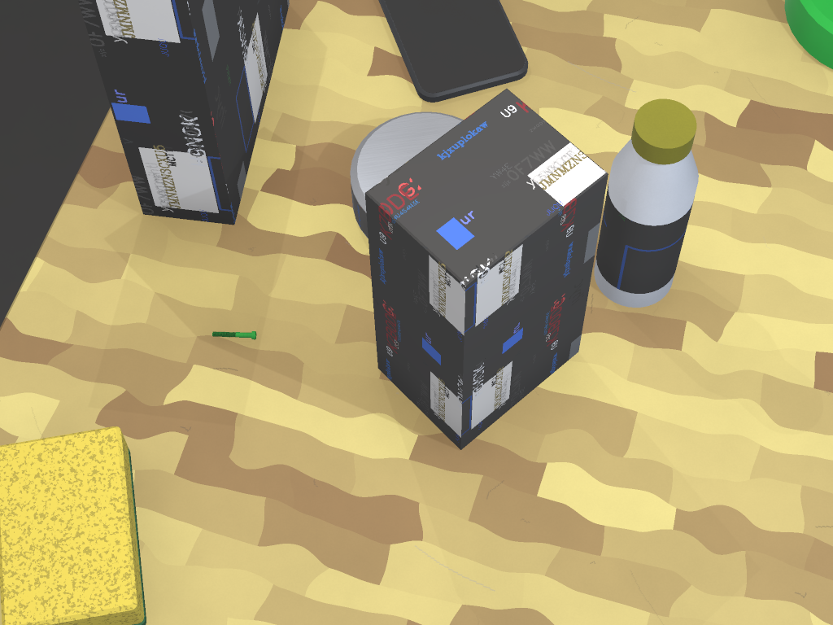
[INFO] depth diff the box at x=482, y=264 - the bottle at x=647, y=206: -9.9 cm
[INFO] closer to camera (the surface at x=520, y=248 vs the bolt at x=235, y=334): The surface at x=520, y=248
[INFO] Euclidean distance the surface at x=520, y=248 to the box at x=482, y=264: 2.1 cm
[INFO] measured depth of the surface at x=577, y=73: 91.6 cm
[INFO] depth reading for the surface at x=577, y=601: 74.8 cm
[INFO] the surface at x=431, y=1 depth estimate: 93.6 cm
